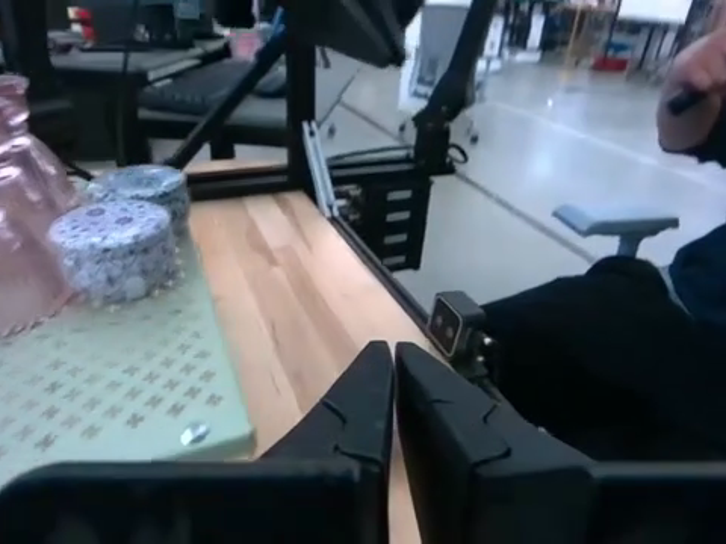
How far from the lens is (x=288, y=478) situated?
0.114ft

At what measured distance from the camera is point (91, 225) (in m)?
0.317

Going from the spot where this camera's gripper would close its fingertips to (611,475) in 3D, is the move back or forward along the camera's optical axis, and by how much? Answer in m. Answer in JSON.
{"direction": "back", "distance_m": 0.074}

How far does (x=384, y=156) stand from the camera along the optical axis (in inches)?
33.89

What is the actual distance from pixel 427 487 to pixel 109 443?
0.625 ft

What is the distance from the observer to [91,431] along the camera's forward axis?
0.726 ft

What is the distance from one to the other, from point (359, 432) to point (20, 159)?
1.196ft

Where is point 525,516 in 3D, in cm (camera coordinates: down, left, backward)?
(2.3, -1.5, -4.6)

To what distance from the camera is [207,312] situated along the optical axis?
0.320 meters

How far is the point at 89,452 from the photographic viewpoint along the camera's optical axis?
8.31 inches

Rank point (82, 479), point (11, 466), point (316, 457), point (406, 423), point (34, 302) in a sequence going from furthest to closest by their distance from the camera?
point (34, 302), point (11, 466), point (406, 423), point (316, 457), point (82, 479)

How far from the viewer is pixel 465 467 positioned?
0.202 feet

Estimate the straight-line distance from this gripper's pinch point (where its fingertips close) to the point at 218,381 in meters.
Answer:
0.178

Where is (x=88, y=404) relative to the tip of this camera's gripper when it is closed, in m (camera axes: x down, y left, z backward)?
(0.045, 0.143, -0.127)

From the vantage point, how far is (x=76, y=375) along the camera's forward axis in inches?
9.98

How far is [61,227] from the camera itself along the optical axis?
0.312 meters

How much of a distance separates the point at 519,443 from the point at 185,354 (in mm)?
251

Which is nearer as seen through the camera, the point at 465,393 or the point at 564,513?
the point at 564,513

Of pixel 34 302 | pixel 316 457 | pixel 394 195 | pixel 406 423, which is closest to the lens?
pixel 316 457

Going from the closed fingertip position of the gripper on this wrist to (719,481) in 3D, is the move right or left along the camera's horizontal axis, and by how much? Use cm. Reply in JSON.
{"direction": "right", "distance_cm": 1.9}

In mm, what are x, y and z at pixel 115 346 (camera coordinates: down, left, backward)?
(44, 144, -279)

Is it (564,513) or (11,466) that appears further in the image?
(11,466)

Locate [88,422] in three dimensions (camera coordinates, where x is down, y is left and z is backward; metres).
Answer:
(0.071, 0.130, -0.226)

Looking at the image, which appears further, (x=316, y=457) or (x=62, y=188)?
(x=62, y=188)

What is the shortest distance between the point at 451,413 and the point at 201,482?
0.045m

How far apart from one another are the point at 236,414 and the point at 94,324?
12.3 centimetres
